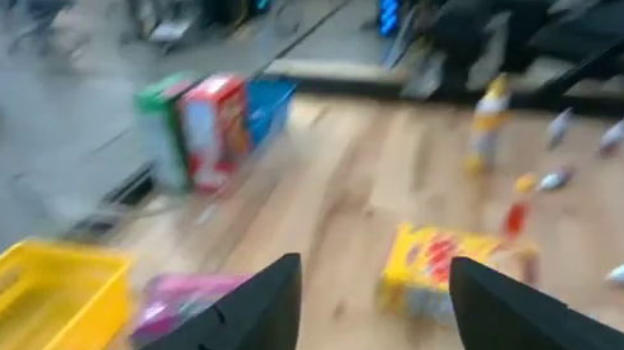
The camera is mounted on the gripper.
What's the red box at (213, 102)'s width? In cm, please. Answer in JSON. Answer: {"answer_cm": 7.5}
how long the red box at (213, 102) is? In cm, please. Answer in JSON. Answer: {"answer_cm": 13.2}
Out of the blue bin at (269, 94) and the red box at (213, 102), which is closer in? Answer in JSON. Answer: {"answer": "red box"}
